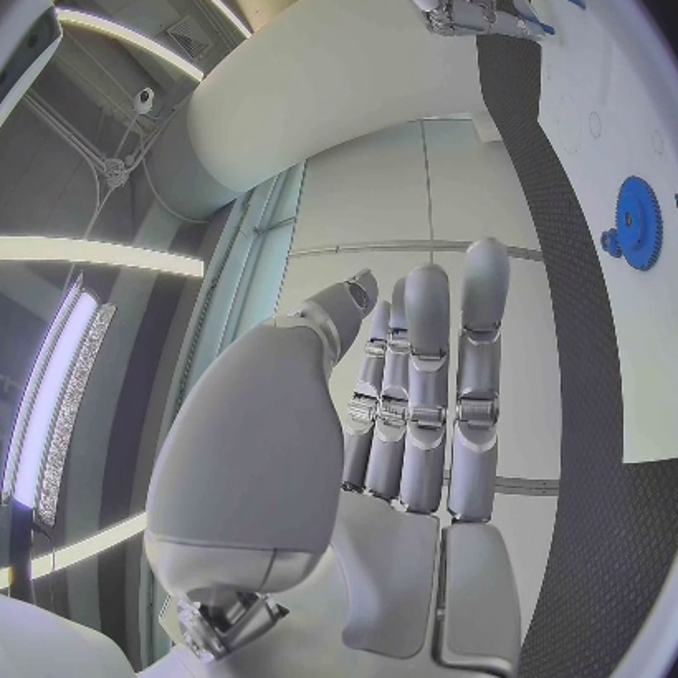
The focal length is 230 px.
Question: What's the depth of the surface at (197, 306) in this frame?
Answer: About 137cm

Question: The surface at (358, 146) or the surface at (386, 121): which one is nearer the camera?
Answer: The surface at (386, 121)

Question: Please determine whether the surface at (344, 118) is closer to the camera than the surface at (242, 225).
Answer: Yep

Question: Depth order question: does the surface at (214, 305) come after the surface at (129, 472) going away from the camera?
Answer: Yep

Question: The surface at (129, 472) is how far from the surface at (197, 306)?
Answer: About 105cm

